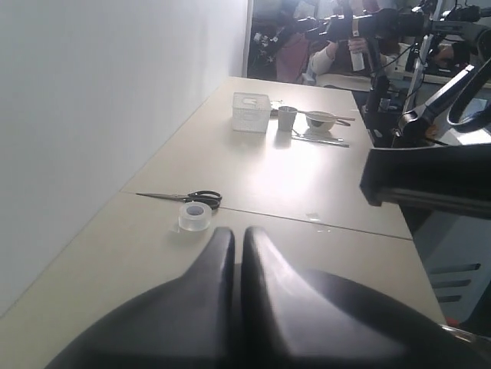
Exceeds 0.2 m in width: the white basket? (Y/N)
N

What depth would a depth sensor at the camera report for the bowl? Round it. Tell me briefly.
That's 1.3 m.

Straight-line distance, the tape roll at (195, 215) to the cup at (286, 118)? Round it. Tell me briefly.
About 0.6 m.

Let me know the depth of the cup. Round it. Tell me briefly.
Close to 1.3 m.

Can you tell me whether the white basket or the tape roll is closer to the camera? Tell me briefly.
The tape roll is the nearer one.

